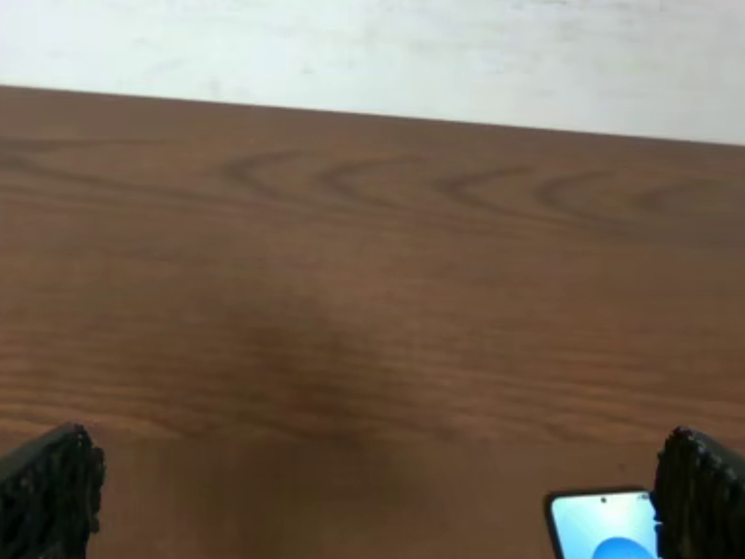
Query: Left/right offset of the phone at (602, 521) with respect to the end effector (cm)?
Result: Just about 13.5 cm to the right.
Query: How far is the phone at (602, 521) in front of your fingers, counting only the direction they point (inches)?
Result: Something like 7.9 in.
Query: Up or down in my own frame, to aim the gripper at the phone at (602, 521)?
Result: Move down.
